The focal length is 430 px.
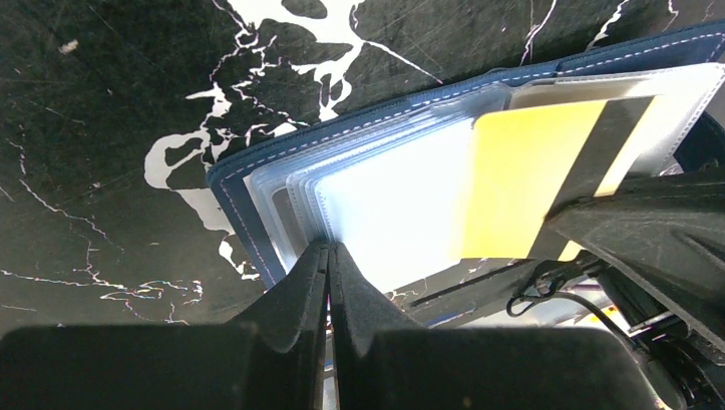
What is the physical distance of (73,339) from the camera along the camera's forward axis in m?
0.031

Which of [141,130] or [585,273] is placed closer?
[141,130]

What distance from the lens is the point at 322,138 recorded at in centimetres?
11.1

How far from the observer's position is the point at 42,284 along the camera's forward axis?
0.403ft

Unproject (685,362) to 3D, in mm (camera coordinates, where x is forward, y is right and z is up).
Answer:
(336, 237, -116)

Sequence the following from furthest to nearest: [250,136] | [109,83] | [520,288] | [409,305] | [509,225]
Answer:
[520,288] > [409,305] > [509,225] > [250,136] > [109,83]

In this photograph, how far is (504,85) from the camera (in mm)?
122

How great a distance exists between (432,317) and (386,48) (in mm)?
310

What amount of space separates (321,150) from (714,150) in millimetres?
150

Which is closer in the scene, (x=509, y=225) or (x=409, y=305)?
(x=509, y=225)

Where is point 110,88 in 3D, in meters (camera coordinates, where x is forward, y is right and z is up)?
(0.080, -0.049, 0.023)

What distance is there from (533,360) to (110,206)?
0.353 ft

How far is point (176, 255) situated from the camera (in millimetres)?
138

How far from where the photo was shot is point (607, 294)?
1.314ft

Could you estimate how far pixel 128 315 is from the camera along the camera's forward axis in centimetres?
16.0

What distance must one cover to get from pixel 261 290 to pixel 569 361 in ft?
0.550

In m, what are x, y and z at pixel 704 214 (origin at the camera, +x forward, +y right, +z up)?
(0.139, 0.104, -0.003)

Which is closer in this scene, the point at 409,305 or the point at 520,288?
the point at 409,305

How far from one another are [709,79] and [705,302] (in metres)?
0.083

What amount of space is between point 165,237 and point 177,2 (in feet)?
0.251

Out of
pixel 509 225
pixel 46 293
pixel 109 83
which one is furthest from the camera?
pixel 509 225

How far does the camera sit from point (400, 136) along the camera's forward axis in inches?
4.56

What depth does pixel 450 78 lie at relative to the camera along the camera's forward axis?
0.119m
